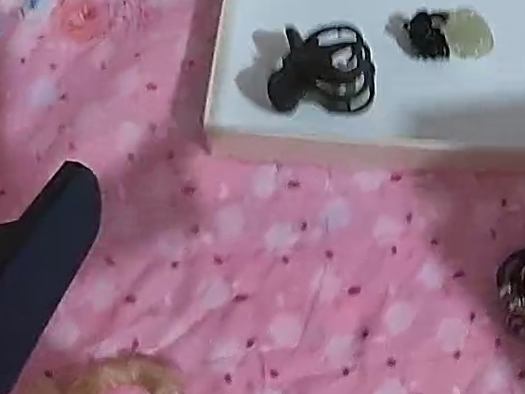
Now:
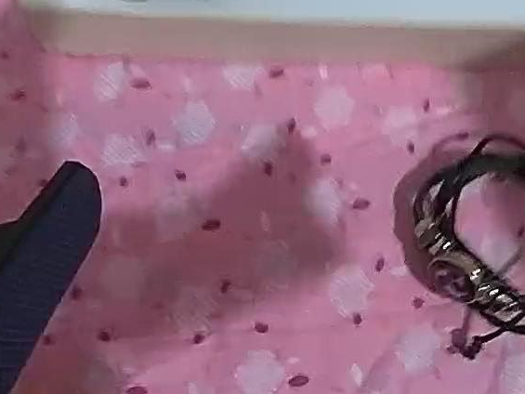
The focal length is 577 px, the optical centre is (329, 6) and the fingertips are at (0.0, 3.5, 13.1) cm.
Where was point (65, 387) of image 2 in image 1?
out of view
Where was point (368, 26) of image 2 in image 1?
[464, 143]
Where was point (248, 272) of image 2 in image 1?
[381, 324]
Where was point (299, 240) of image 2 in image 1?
[416, 300]
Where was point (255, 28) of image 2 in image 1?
[381, 144]
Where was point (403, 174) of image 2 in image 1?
[489, 253]
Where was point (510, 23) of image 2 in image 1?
out of view
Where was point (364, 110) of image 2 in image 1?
[460, 206]
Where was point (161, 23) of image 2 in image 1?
[312, 140]
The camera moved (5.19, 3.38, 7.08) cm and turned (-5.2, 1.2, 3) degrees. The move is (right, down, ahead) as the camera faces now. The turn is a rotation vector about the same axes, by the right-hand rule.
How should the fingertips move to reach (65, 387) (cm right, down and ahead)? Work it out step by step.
Match in image 1: out of view, so can't triangulate
Estimated depth ≈ 14.0 cm
Right of the camera ≈ -8.5 cm
Down from the camera ≈ 12.2 cm
From the fingertips = (right, down, depth) - fingertips = (-8.5, 12.2, 14.0) - (0.0, 3.5, 13.1) = (-8.5, 8.7, 0.9) cm
Between the fingers? no
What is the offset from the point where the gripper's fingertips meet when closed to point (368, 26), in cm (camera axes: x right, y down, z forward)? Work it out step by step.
Match in image 1: (464, 143)
Lens distortion: too large to triangulate
Estimated depth ≈ 19.8 cm
Right of the camera = (x - centre x) × depth / focal length = (368 - 329) × 19.8 / 577 = 1.3 cm
Down from the camera = (y - centre y) × depth / focal length = (26 - 6) × 19.8 / 577 = 0.7 cm
From the fingertips = (right, down, depth) - fingertips = (1.3, 0.7, 19.8) - (0.0, 3.5, 13.1) = (1.3, -2.8, 6.7) cm
Between the fingers? no
